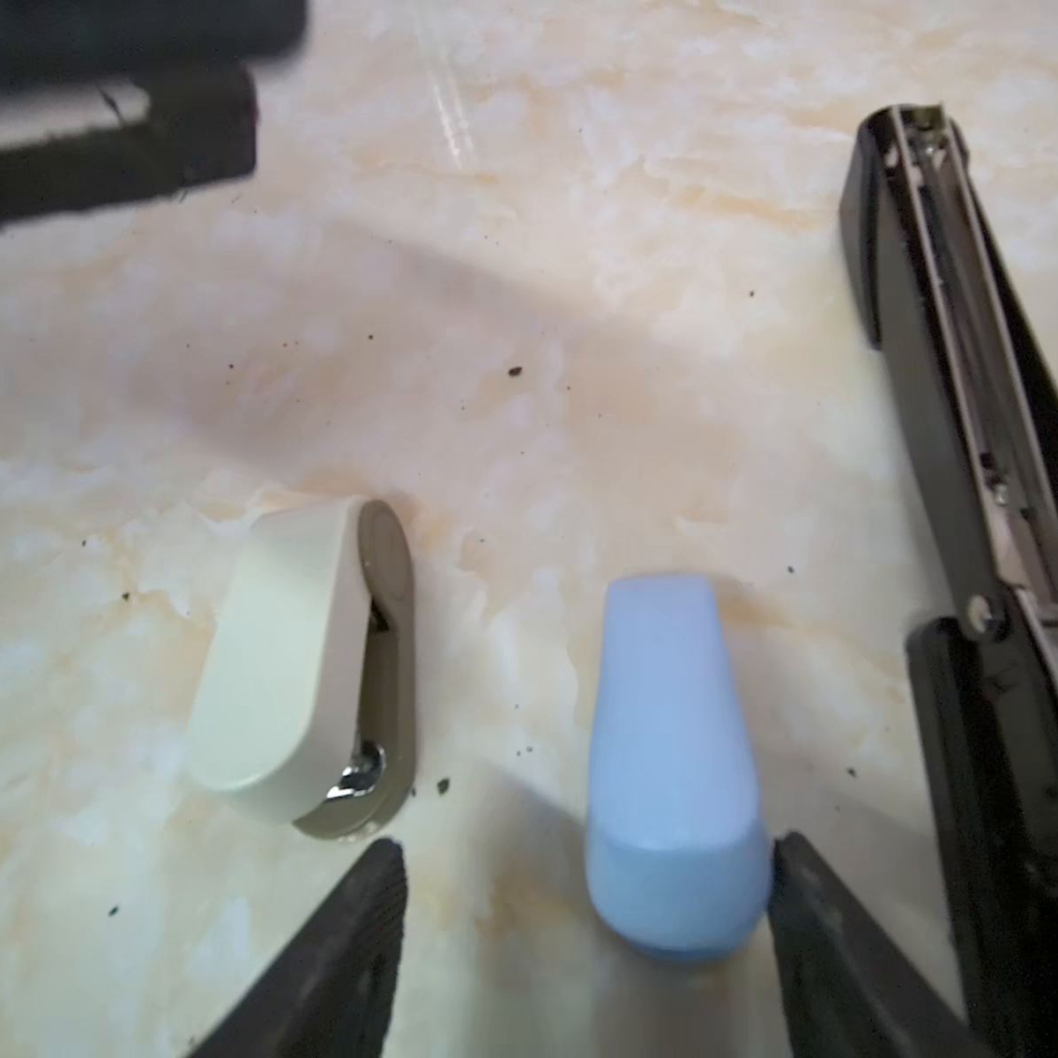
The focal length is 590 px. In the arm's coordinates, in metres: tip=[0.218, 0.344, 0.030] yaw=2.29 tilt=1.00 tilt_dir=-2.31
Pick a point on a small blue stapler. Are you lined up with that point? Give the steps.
Small blue stapler: at (672, 778)
Going straight down, the gripper lands at: (595, 872)
Gap right in the picture ~ 0.016 m
Gap up in the picture ~ 0.008 m
Picture right, in the arm's axes = (cos(yaw), sin(yaw)) = (cos(2.29), sin(2.29)) = (-0.659, 0.752)
Picture up, in the arm's axes = (-sin(yaw), cos(yaw)) = (-0.752, -0.659)
Move = gap right * picture right + gap up * picture up = 0.016 * (-0.659, 0.752) + 0.008 * (-0.752, -0.659) = (-0.017, 0.007) m
Target = tip + move = (0.218, 0.344) + (-0.017, 0.007) = (0.201, 0.351) m
Length of the move = sqrt((-0.017)**2 + 0.007**2) = 0.018 m
Lined up (within 0.02 m)? 0.018 < 0.02, so yes
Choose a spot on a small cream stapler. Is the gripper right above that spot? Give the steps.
Small cream stapler: at (308, 659)
Going straight down, the gripper lands at: (595, 872)
Gap right in the picture ~ -0.044 m
Gap up in the picture ~ 0.029 m
Picture right, in the arm's axes = (cos(yaw), sin(yaw)) = (cos(2.29), sin(2.29)) = (-0.659, 0.752)
Picture up, in the arm's axes = (-sin(yaw), cos(yaw)) = (-0.752, -0.659)
Move = gap right * picture right + gap up * picture up = -0.044 * (-0.659, 0.752) + 0.029 * (-0.752, -0.659) = (0.007, -0.052) m
Target = tip + move = (0.218, 0.344) + (0.007, -0.052) = (0.225, 0.292) m
Length of the move = sqrt(0.007**2 + (-0.052)**2) = 0.052 m
Lined up (within 0.02 m)? 0.052 >= 0.02, so no
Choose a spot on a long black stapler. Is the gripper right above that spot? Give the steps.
Long black stapler: at (1004, 477)
Going straight down, the gripper lands at: (595, 872)
Gap right in the picture ~ 0.082 m
Gap up in the picture ~ 0.059 m
Picture right, in the arm's axes = (cos(yaw), sin(yaw)) = (cos(2.29), sin(2.29)) = (-0.659, 0.752)
Picture up, in the arm's axes = (-sin(yaw), cos(yaw)) = (-0.752, -0.659)
Move = gap right * picture right + gap up * picture up = 0.082 * (-0.659, 0.752) + 0.059 * (-0.752, -0.659) = (-0.098, 0.023) m
Target = tip + move = (0.218, 0.344) + (-0.098, 0.023) = (0.120, 0.367) m
Length of the move = sqrt((-0.098)**2 + 0.023**2) = 0.101 m
Lined up (within 0.02 m)? 0.101 >= 0.02, so no
